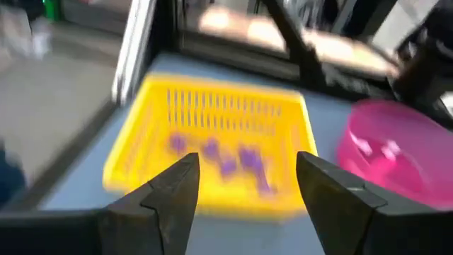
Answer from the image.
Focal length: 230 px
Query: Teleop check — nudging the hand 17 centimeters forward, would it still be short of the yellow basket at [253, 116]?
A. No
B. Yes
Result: A
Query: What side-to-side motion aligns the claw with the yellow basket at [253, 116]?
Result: Right by 1.8 centimeters
